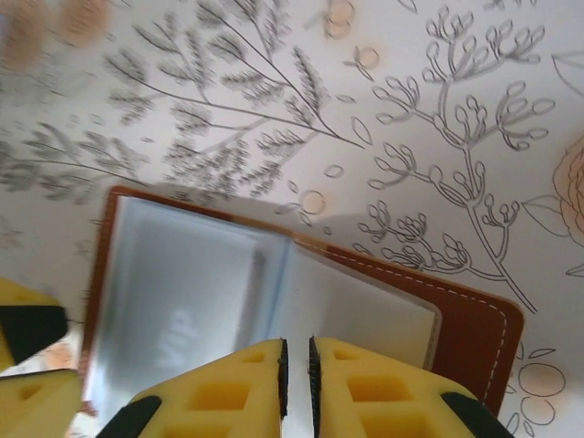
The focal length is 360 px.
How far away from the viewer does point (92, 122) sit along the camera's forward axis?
16.1 centimetres

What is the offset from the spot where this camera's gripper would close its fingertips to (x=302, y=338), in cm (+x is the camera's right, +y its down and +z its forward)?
(0.1, 0.4, 2.3)

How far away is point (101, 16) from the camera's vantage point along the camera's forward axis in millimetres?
158

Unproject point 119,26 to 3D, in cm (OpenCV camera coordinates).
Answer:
(-7.8, -8.5, 15.6)

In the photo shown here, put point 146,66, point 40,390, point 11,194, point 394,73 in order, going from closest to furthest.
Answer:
point 40,390
point 394,73
point 146,66
point 11,194

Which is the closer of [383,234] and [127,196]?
[383,234]

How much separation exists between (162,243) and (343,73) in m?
0.094

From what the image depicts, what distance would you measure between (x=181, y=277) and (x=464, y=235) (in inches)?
4.05

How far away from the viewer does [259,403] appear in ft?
0.200

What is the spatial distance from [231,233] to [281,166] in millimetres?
31

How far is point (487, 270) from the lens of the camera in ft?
0.380

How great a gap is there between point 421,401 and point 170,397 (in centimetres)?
4.4

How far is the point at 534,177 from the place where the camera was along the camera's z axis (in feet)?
0.366

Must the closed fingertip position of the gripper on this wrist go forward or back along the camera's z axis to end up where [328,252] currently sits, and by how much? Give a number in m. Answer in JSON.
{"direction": "forward", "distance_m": 0.037}

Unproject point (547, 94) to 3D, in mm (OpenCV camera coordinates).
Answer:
(79, -39, 110)

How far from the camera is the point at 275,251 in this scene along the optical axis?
0.415 feet

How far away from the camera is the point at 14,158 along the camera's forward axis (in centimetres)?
17.5

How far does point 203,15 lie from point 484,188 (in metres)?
0.126

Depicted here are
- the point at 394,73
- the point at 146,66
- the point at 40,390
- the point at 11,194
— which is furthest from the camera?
the point at 11,194

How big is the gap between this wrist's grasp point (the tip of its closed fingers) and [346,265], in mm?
42

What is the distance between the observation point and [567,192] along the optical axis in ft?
0.358

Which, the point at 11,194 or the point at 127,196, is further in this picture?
the point at 11,194

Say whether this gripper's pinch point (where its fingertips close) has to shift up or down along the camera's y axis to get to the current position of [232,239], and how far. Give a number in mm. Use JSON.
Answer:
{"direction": "up", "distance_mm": 28}

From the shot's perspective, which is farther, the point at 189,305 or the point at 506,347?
the point at 189,305

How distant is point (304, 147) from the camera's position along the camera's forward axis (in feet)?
0.436

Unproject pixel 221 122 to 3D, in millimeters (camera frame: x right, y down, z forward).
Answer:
(-29, -38, 142)

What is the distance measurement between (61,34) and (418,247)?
0.185 m
